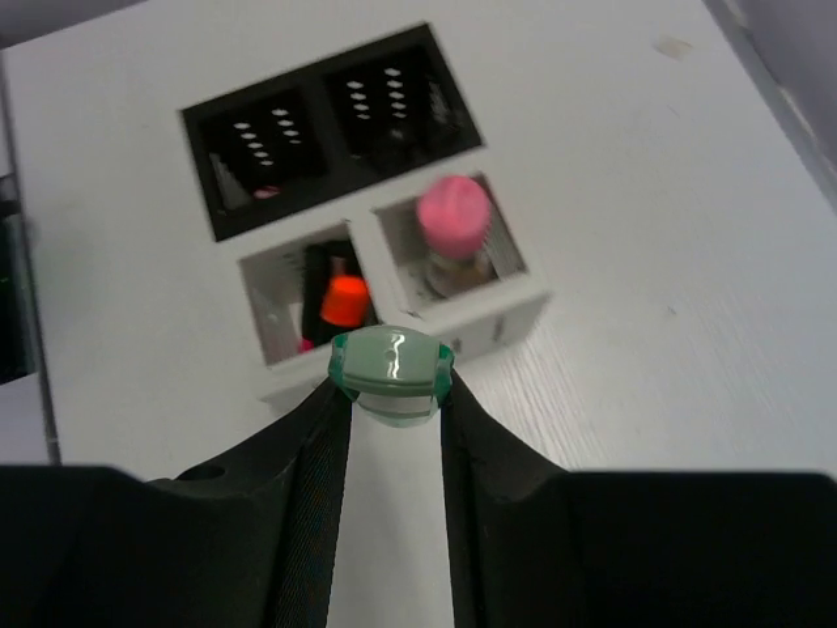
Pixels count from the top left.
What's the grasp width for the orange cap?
0.027 m

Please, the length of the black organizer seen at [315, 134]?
0.184 m

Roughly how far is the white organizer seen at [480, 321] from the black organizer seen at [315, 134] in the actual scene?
0.168 m

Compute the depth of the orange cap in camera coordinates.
0.331 m

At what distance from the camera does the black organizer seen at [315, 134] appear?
0.344 m

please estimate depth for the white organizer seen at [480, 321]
0.313 m

